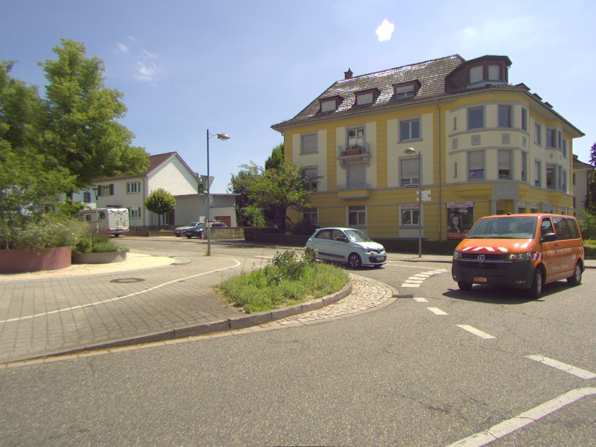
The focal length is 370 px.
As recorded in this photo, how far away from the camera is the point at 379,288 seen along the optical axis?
9.50m

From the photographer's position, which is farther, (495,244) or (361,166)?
(361,166)

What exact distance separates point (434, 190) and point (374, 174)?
16.4 feet

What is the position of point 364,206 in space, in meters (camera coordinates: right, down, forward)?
(5.64, -1.37, 30.85)

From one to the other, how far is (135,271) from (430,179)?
2348 cm

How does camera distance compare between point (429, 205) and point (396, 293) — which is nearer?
point (396, 293)

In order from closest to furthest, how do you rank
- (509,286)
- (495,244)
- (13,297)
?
(13,297) < (495,244) < (509,286)

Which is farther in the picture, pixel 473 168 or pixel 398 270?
pixel 473 168

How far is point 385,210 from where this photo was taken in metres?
29.7

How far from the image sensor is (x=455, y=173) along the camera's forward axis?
26667 millimetres

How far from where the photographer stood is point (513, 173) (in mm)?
25573

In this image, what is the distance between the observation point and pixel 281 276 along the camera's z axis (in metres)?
8.25

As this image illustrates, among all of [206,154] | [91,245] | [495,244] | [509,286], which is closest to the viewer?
[495,244]

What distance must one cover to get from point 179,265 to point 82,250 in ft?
11.5

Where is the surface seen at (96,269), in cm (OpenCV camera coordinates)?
(-563, 123, 1040)

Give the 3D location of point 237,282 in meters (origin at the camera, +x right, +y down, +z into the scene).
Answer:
(-1.20, 1.14, 7.31)

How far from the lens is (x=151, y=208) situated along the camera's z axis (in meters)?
38.2

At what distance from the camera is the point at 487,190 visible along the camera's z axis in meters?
25.6

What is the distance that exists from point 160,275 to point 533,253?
903 centimetres

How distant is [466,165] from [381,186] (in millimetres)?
6536

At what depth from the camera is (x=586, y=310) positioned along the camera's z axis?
6594 millimetres

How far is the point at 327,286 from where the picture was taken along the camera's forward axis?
804 centimetres

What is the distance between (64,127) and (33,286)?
65.7ft
